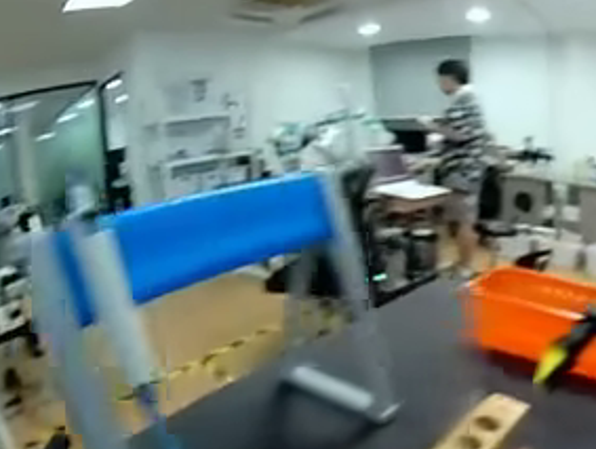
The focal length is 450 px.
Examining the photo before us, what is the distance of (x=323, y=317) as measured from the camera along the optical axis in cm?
266.1

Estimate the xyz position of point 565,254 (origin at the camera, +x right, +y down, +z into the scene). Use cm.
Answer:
(218.3, 13.0, 324.0)

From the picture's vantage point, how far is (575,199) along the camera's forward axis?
3.736 m

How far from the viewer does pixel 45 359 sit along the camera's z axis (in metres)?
2.474

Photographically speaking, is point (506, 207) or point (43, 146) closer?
point (506, 207)

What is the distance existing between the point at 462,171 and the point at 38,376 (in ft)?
9.874

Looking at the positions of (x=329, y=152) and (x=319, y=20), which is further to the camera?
(x=319, y=20)

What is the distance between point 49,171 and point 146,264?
5748 millimetres

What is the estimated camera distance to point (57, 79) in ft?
16.186

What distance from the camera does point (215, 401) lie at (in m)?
0.522

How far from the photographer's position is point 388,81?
6275 mm

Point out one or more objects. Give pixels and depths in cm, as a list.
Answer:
- orange bin [557,315]: 50.4 cm
- blue-topped stand [196,239]: 34.6 cm

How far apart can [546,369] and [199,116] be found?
492.0cm

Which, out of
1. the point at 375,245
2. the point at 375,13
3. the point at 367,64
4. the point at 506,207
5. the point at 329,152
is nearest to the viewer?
the point at 375,245

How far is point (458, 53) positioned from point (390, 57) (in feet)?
3.495

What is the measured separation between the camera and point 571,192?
3776 millimetres

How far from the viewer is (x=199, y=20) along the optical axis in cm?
449.9

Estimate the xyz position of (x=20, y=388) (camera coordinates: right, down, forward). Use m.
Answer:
(-1.656, 0.803, 2.123)
